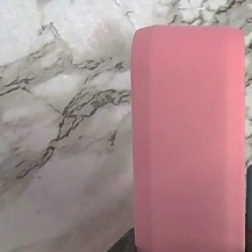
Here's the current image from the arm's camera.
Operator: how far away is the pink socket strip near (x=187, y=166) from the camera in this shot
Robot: Around 11.7 centimetres.
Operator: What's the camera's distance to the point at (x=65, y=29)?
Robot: The camera is 22.8 centimetres from the point at (x=65, y=29).
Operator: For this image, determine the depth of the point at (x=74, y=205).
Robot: 22.4 centimetres from the camera.
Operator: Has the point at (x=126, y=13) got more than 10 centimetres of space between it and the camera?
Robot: yes
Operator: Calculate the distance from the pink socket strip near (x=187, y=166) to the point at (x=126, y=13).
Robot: The distance is about 14.0 centimetres.
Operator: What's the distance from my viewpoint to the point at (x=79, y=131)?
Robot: Somewhere near 22.7 centimetres.
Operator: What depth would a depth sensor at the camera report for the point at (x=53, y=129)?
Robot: 22.2 centimetres or so.
